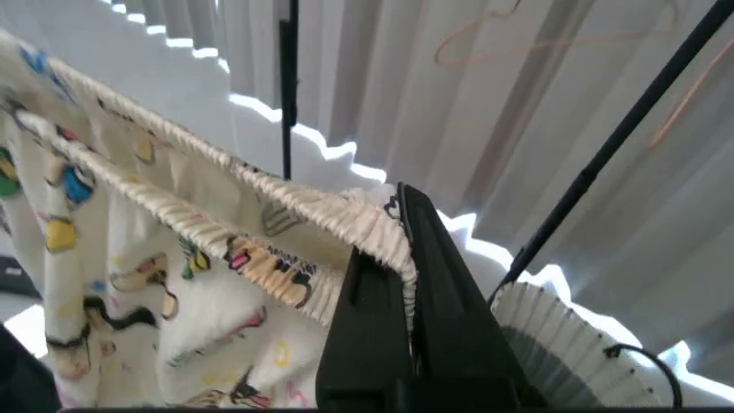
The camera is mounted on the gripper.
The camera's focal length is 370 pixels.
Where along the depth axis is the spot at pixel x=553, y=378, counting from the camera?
I'd estimate 0.85 metres.
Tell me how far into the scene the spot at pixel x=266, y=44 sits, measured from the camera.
Estimated at 1.62 metres.
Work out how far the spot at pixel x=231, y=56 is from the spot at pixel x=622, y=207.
That's roughly 1.71 metres.
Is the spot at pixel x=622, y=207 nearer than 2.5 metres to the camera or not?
Yes
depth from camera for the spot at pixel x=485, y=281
About 1.35 metres from the camera.
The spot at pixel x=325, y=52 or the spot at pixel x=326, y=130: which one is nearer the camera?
The closer one is the spot at pixel x=325, y=52.
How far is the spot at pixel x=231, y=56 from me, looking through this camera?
Approximately 1.78 metres.
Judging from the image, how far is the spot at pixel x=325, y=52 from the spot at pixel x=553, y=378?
Roughly 1.28 metres in a straight line.
